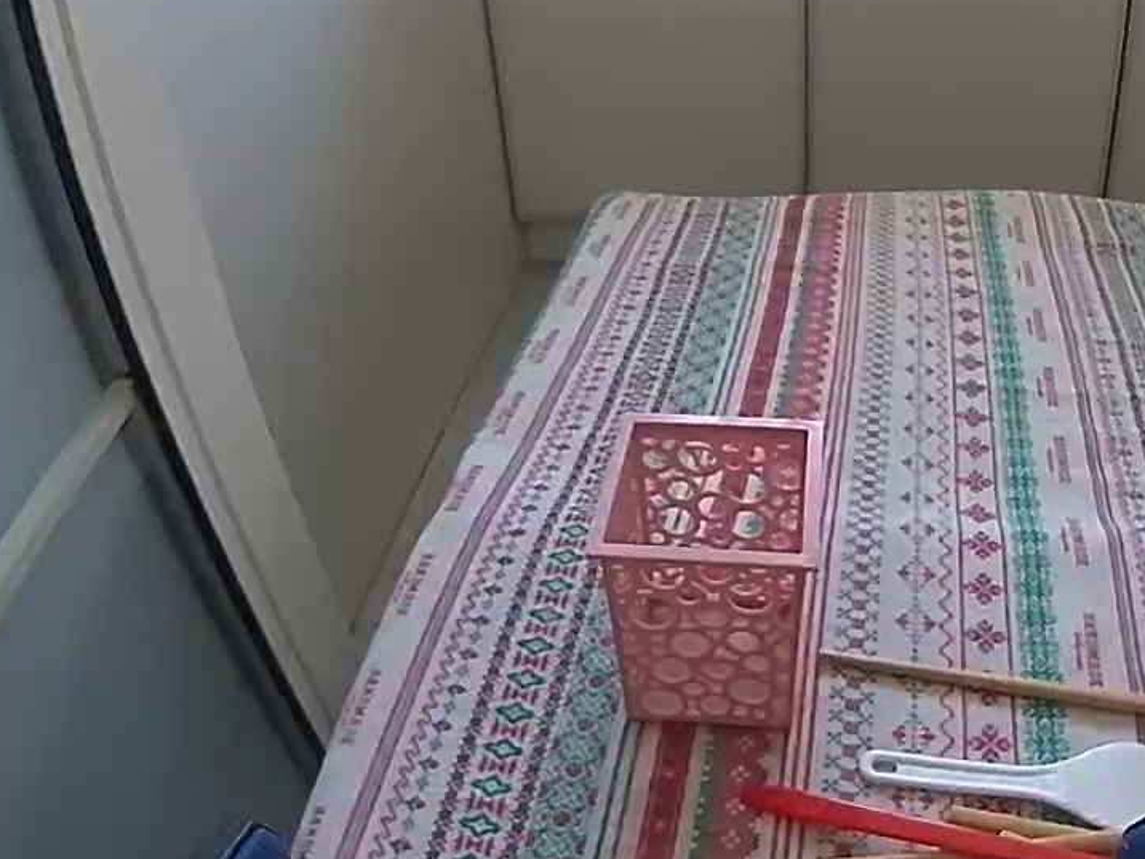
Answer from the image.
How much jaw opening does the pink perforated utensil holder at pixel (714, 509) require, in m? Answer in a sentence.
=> From the image, the width of the pink perforated utensil holder at pixel (714, 509) is estimated at 0.07 m.
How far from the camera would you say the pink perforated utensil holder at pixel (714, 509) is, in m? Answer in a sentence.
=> The distance from the camera to the pink perforated utensil holder at pixel (714, 509) is 0.40 m.
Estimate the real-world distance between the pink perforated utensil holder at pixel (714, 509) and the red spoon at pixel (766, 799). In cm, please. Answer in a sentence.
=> The real-world distance between the pink perforated utensil holder at pixel (714, 509) and the red spoon at pixel (766, 799) is approximately 12 cm.
